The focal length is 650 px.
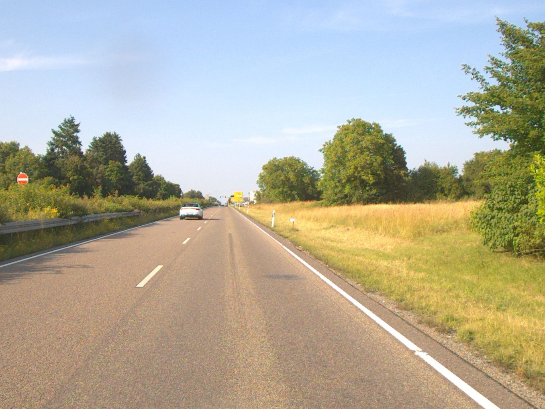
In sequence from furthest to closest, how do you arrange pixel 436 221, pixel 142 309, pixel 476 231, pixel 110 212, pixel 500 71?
pixel 110 212 > pixel 436 221 > pixel 476 231 > pixel 500 71 > pixel 142 309

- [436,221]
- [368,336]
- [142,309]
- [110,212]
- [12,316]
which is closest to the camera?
[368,336]

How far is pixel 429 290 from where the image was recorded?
477 inches

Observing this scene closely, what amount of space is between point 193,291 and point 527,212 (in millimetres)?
8814

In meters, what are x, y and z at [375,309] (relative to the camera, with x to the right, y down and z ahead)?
(1.52, 1.48, 9.67)

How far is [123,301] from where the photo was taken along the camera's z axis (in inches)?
393

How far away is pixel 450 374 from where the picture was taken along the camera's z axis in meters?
6.04

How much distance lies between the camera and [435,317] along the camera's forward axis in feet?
30.7

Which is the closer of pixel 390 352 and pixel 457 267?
pixel 390 352

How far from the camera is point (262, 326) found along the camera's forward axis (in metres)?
8.17

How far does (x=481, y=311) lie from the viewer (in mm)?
9675

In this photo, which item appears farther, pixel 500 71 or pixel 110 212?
pixel 110 212

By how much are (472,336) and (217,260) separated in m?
9.96

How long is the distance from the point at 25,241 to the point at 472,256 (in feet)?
41.5

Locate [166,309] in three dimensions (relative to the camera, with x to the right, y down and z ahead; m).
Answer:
(-1.51, 1.43, 9.25)

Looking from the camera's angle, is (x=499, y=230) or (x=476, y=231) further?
(x=476, y=231)

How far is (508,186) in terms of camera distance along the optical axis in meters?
17.0

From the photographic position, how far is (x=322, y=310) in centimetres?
950

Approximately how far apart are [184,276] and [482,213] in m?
8.83

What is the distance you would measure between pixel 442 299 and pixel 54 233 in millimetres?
15731

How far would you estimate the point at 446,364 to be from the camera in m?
6.46

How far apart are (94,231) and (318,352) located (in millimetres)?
22873

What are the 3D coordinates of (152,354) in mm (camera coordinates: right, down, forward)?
(-1226, 1456, 6575)
